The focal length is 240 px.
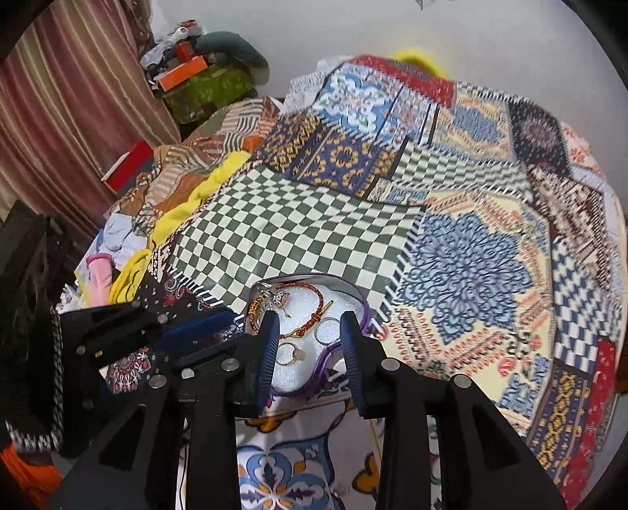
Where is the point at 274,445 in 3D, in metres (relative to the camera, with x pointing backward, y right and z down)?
(-0.130, -0.022, 0.127)

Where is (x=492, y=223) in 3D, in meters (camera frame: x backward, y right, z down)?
(-0.194, 0.192, -0.037)

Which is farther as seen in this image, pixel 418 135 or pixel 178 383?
pixel 418 135

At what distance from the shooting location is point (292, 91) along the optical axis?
0.415 meters

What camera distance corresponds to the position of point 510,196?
200 millimetres

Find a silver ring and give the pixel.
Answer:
[325, 336]

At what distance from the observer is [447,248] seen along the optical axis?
196mm

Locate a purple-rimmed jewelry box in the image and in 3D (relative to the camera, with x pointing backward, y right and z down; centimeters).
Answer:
(363, 306), at (-16.7, 4.1, 3.3)

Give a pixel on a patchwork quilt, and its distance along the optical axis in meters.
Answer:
(471, 255), 0.185 meters

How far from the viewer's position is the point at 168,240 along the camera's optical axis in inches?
12.28

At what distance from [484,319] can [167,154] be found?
3.253 ft

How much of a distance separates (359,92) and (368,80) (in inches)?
1.69

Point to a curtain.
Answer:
(59,118)

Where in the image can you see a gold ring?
(289, 354)

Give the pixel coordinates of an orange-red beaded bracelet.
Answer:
(316, 316)

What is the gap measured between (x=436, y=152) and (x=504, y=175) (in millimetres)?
118

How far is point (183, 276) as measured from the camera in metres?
0.269

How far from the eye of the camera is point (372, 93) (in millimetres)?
344

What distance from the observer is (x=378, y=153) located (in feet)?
1.065

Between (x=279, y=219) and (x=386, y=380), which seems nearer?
(x=386, y=380)

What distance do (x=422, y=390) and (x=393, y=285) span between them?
0.458 feet

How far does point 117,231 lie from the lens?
0.597 metres

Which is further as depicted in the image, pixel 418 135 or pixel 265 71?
pixel 265 71
